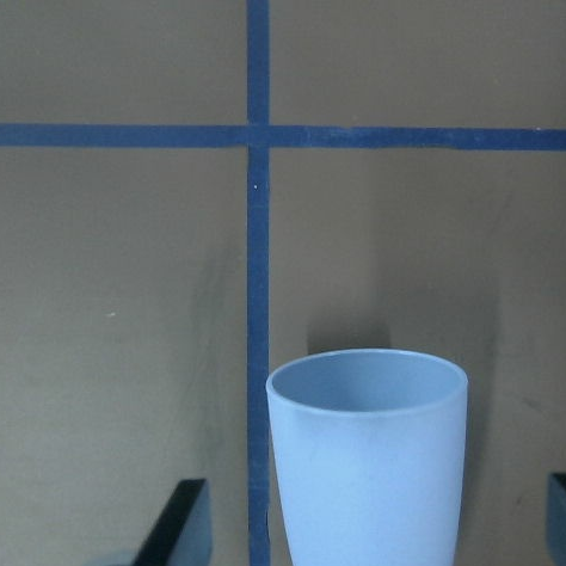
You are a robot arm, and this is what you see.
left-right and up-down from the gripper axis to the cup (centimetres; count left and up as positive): (0.0, 1.1)
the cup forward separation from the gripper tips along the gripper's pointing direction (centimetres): 2.4
